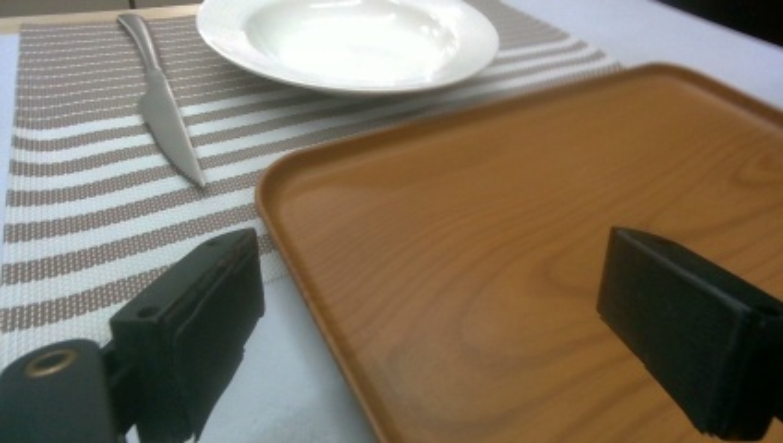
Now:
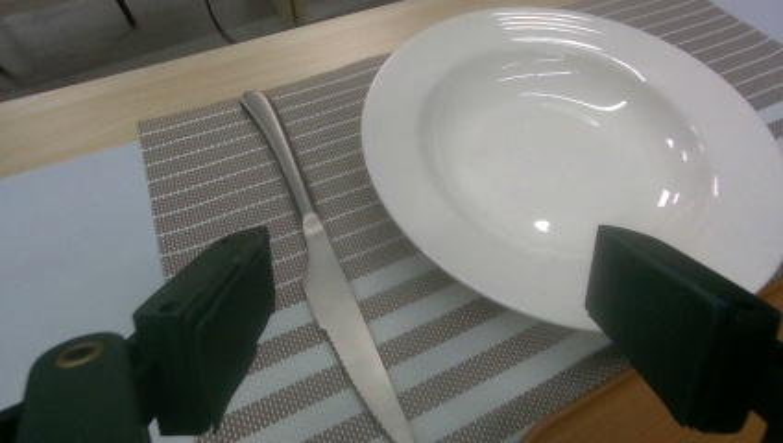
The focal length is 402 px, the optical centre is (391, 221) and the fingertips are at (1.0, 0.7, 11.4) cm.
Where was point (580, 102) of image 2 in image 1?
[365, 15]
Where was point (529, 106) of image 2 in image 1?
[331, 19]
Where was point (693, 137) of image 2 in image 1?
[435, 21]
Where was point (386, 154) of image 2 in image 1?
[219, 31]
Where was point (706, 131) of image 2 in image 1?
[446, 16]
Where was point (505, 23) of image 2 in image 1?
out of view
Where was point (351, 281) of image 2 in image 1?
[181, 107]
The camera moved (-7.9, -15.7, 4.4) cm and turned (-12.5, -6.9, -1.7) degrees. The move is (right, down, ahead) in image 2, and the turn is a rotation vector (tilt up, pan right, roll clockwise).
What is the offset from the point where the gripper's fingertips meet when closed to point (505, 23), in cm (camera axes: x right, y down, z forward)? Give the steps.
Same point in image 1: out of view, so can't triangulate
Depth by eye ≈ 25.2 cm
Right of the camera ≈ 7.2 cm
Down from the camera ≈ -12.6 cm
Offset = (right, down, depth) - fingertips = (7.2, -12.6, 25.2) - (1.0, 0.7, 11.4) = (6.2, -13.3, 13.8) cm
Between the fingers? no
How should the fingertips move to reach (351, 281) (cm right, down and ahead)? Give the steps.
Same point in image 1: (181, 107)
Lens distortion: small
Without the rotation = (181, 107) rotated by (12.5, 6.9, 1.7) degrees = (228, 8)
Shift in y = 8 - 281 = -273 px
Pixels from centre = 8 - 221 = -213 px
Depth = (focal length × move down - pixels from centre × move ahead) / shift = (402 × (-15.7) - (-213) × 4.4) / (-273) = (-6311.4 - (-937.2)) / (-273) = -5374.2 / (-273) = 19.7 cm
Right of the camera = (x - centre x) × depth / focal length = (351 - 391) × 19.7 / 402 = -2.0 cm
Down from the camera = (y - centre y) × depth / focal length = (281 - 221) × 19.7 / 402 = 2.9 cm
Offset = (right, down, depth) - fingertips = (-2.0, 2.9, 19.7) - (1.0, 0.7, 11.4) = (-3.0, 2.2, 8.3) cm
Between the fingers? no
